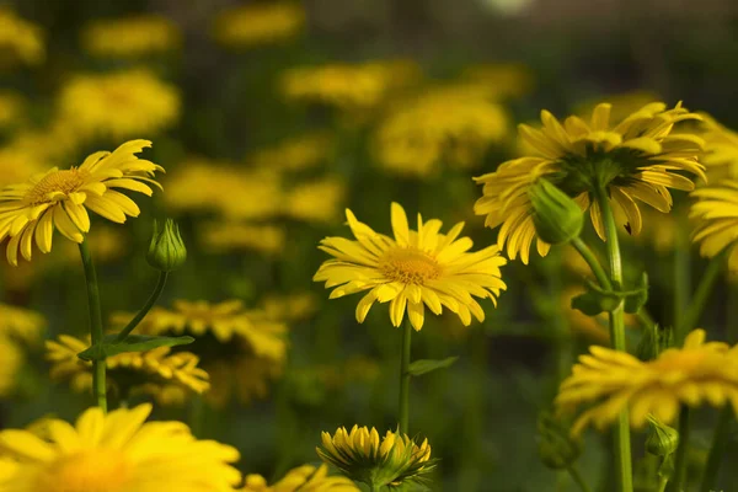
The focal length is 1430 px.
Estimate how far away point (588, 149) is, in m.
0.362
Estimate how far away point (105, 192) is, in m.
0.369
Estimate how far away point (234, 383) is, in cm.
50.1
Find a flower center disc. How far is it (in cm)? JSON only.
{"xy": [410, 266], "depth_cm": 38.8}
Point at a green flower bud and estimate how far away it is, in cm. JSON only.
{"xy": [555, 213], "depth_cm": 33.8}
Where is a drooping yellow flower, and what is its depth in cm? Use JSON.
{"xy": [593, 171], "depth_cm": 36.4}
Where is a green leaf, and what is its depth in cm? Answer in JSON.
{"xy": [130, 345], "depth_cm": 35.5}
